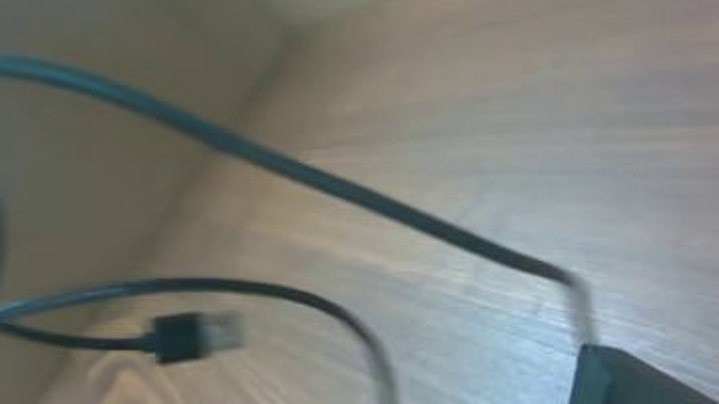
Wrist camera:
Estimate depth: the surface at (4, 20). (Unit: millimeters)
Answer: 870 millimeters
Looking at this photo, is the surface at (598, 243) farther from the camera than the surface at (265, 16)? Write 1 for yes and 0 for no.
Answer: 0
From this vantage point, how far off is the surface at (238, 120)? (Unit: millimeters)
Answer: 1047 millimeters
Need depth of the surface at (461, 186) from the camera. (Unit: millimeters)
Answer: 558 millimeters
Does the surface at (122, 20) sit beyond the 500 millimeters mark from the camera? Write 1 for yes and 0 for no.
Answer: 1
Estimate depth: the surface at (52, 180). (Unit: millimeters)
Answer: 920 millimeters
